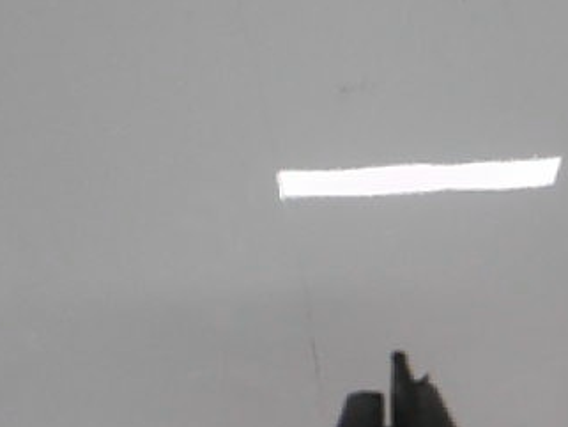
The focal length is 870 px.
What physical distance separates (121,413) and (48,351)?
35 millimetres

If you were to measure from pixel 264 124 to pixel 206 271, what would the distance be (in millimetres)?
58

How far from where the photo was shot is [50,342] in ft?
1.085

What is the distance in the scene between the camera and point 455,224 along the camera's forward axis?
1.041 ft

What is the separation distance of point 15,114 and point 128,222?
0.058 metres

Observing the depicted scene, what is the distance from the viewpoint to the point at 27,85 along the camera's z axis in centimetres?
33.6

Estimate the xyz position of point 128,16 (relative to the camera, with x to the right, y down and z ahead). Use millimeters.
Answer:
(-57, -73, 333)

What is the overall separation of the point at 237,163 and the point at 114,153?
46 millimetres

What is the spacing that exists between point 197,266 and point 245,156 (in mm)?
44

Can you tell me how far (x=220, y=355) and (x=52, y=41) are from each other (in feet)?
0.431

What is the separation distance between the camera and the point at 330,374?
0.320 m

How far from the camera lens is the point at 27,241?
334 millimetres

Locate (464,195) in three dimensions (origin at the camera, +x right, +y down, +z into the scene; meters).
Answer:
(0.067, -0.007, 0.318)

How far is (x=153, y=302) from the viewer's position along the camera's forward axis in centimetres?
32.8

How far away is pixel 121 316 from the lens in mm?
329

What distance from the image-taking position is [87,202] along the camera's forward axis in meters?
0.332

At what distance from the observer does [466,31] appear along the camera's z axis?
320 mm

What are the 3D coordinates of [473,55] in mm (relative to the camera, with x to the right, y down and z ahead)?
(70, -59, 320)
